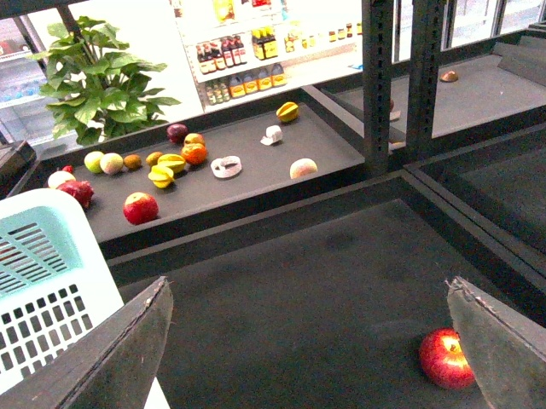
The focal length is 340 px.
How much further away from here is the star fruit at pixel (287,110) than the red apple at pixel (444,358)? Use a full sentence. Relative to the camera, the star fruit at pixel (287,110) is deeper than the red apple at pixel (444,358) by 85.7 cm.
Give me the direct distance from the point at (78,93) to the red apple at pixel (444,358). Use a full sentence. Measured in 3D, the distance from the point at (78,93) to the red apple at pixel (444,358) is 232.9 cm.
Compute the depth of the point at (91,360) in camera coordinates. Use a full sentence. The camera sees the point at (91,360) at a depth of 6.7 cm.
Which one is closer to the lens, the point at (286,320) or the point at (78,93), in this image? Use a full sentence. Out of the point at (286,320) and the point at (78,93), closest to the camera is the point at (286,320).
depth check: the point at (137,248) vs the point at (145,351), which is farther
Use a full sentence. Ranking the point at (137,248) and the point at (145,351) by depth, the farther comes out as the point at (137,248).
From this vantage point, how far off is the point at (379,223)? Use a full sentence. In camera coordinates, the point at (379,223) has a depth of 79.7 cm.
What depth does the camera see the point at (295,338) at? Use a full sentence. The distance between the camera and the point at (295,338) comes out to 60.7 cm.
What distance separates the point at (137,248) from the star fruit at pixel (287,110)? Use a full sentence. The distance separating the point at (137,248) and the star fruit at pixel (287,110) is roughly 78.9 cm.
